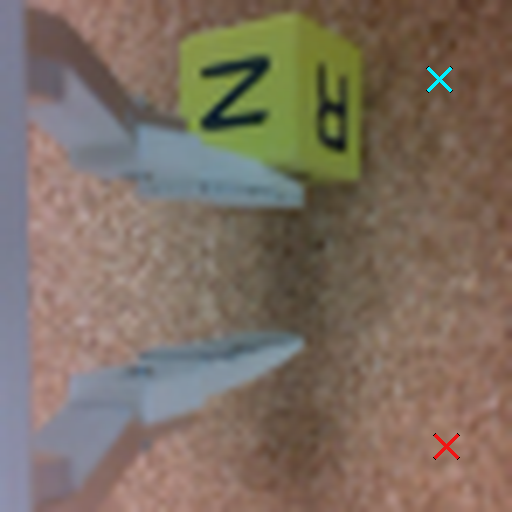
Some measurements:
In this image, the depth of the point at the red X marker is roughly 0.180m.
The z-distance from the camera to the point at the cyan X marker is 0.181m.
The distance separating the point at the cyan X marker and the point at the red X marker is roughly 0.091m.
